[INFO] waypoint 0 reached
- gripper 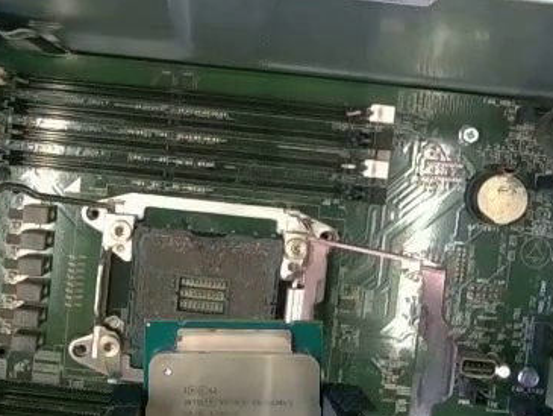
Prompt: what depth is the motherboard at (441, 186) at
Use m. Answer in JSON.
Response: {"value_m": 0.252}

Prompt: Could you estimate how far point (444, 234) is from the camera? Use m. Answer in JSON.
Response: {"value_m": 0.254}

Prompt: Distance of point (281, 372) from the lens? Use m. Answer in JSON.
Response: {"value_m": 0.154}

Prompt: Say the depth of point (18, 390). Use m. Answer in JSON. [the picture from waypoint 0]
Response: {"value_m": 0.235}

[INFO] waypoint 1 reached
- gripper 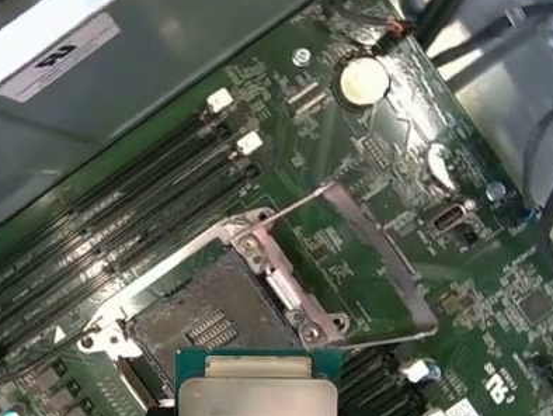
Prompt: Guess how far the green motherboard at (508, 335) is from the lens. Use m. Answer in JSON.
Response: {"value_m": 0.253}

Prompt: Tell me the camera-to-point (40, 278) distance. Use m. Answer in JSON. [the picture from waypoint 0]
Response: {"value_m": 0.235}

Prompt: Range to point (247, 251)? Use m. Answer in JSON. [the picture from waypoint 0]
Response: {"value_m": 0.241}

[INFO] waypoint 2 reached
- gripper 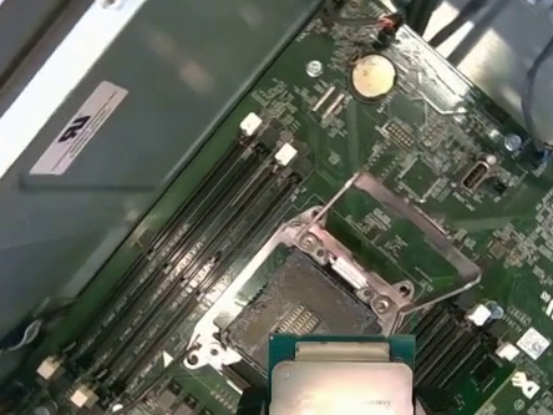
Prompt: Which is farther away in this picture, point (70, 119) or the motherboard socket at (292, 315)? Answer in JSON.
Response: {"value": "motherboard socket at (292, 315)"}

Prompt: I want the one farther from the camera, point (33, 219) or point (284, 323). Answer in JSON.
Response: {"value": "point (284, 323)"}

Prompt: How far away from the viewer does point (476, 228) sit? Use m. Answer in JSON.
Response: {"value_m": 0.234}

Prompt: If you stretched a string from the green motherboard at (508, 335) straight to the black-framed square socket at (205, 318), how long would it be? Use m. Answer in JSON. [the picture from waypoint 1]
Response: {"value_m": 0.133}

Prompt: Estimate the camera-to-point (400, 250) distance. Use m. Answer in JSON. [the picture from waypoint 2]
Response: {"value_m": 0.237}

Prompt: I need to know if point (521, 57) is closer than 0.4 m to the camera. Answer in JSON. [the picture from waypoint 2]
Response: {"value": true}

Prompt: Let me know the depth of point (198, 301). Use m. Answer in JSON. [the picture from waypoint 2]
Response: {"value_m": 0.243}

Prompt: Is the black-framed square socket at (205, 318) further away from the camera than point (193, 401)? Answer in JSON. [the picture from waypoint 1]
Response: {"value": true}

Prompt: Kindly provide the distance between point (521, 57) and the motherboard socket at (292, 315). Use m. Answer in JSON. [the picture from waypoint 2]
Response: {"value_m": 0.174}

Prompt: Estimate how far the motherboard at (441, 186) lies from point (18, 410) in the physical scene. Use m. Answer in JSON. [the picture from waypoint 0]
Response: {"value_m": 0.194}

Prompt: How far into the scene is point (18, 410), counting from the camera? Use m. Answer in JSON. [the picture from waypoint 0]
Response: {"value_m": 0.236}

